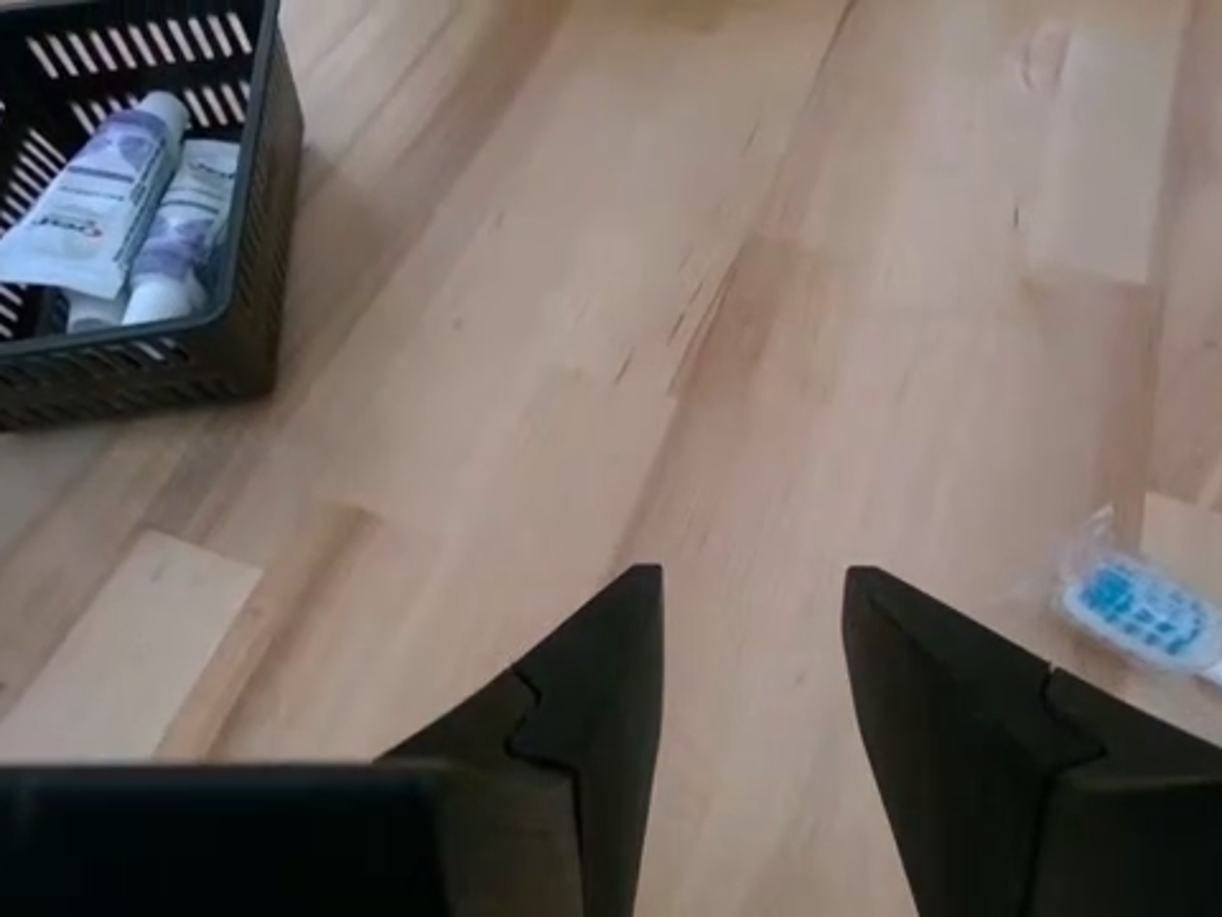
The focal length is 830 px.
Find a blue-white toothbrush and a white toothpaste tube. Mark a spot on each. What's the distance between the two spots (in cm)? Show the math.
Blue-white toothbrush: pixel (1126, 602), depth: about 20.5 cm
White toothpaste tube: pixel (70, 245), depth: about 25.2 cm
Offset across the image: about 31.7 cm
Depth offset = 25.2 - 20.5 = 4.7 cm
Total distance = sqrt(offset across the image^2 + depth offset^2) = sqrt(31.7^2 + 4.7^2) = 32.0 cm
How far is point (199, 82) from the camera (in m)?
0.301
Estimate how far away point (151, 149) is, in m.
0.281
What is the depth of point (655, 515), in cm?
23.8
